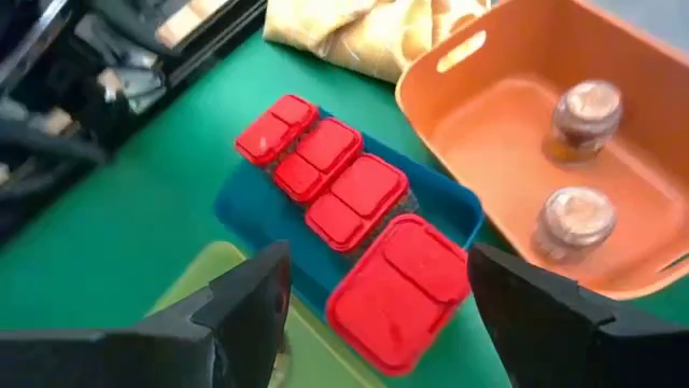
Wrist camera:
What left-right shift would put the TCP in line with the teal tray @ (253, 210)?
(A) right: 4 inches
(B) left: 4 inches
B
camera to the teal tray @ (253, 210) distance pls
(A) 48 inches
(B) 25 inches
(C) 13 inches
C
